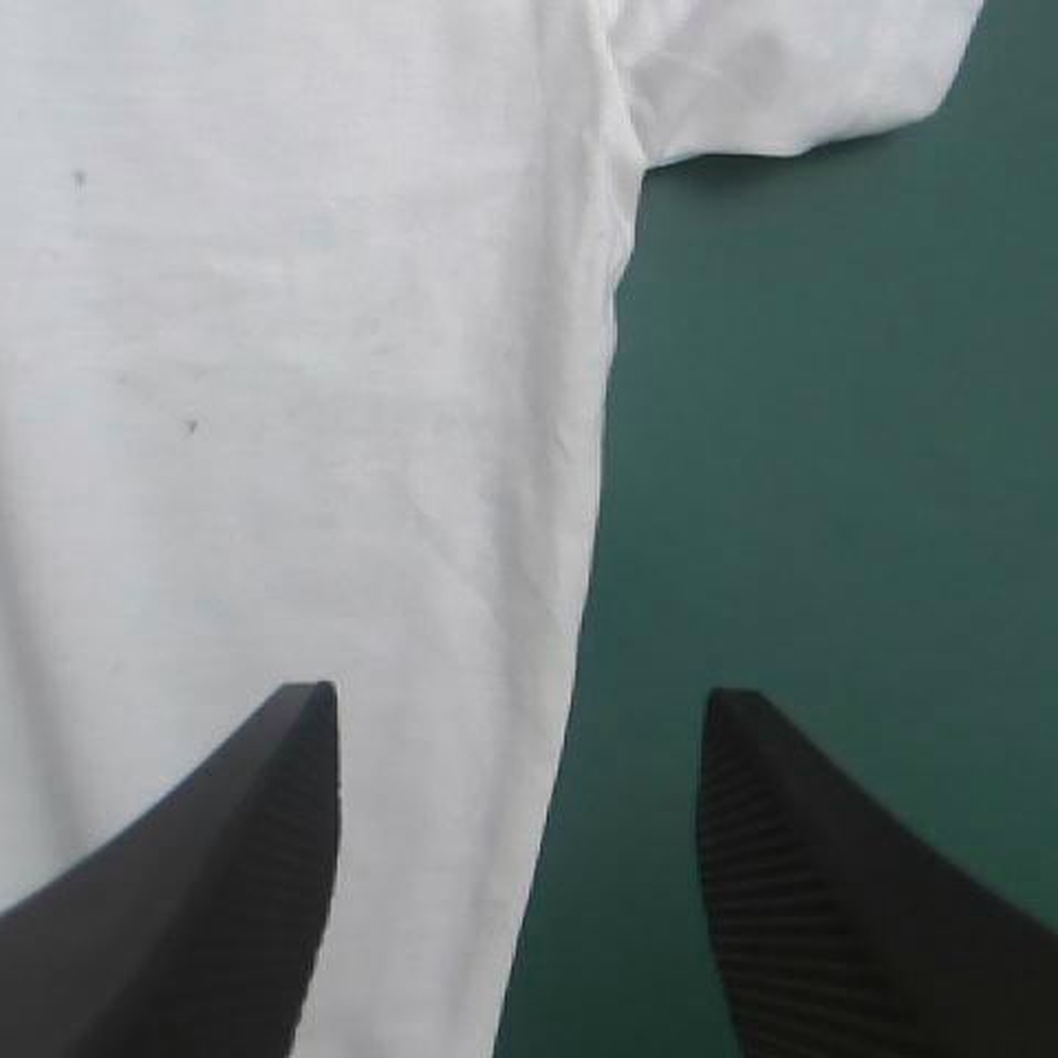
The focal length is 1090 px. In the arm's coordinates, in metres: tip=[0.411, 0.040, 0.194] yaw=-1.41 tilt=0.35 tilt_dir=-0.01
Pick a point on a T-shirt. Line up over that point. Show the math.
T-shirt: pixel (210, 303)
Going straight down, the gripper lands at: (481, 619)
Gap right in the image ≈ -0.058 m
Gap up in the image ≈ 0.064 m
Image right, in the arm's axes = (cos(yaw), sin(yaw)) = (cos(-1.41), sin(-1.41)) = (0.160, -0.987)
Image up, in the arm's axes = (-sin(yaw), cos(yaw)) = (0.987, 0.160)
Move = gap right × image right + gap up × image up = -0.058 × (0.160, -0.987) + 0.064 × (0.987, 0.160) = (0.054, 0.067) m
Target = tip + move = (0.411, 0.040) + (0.054, 0.067) = (0.465, 0.107) m
Length of the move = √(0.054² + 0.067²) = 0.086 m
Lined up already (within 0.02 m)? 0.086 ≥ 0.02, so no
